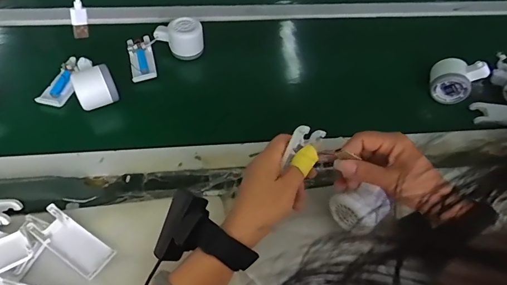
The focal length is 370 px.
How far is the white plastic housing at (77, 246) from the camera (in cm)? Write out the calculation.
Opposite edges: (46, 207), (111, 258)
Physical span ~ 9.5 cm
Apparent span = sqrt((111 - 46)**2 + (258 - 207)**2) = 83 px
Distance = focal length * physical span / apparent span = 370 * 9.5 / 83 = 42.3 cm
